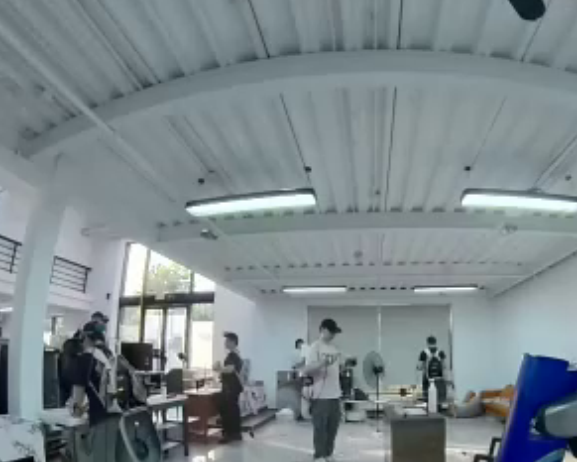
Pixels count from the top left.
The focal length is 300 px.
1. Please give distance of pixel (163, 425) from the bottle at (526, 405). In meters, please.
Approx. 4.29 meters.
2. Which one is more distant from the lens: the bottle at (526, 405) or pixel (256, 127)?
Pixel (256, 127).
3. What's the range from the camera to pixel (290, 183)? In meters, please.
Approx. 3.12 meters.
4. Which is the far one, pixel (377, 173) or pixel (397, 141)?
Pixel (377, 173).
